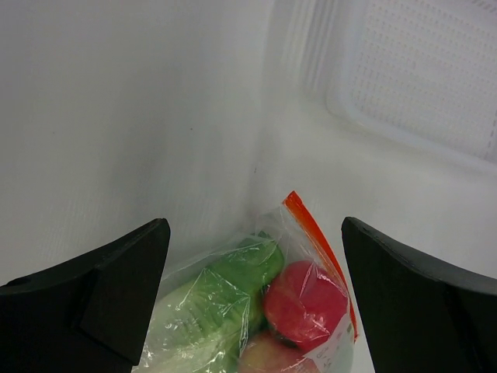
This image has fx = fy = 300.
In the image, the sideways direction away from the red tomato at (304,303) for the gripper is left.
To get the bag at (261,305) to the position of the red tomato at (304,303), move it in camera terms 4 cm to the right, 1 cm up and 2 cm back.
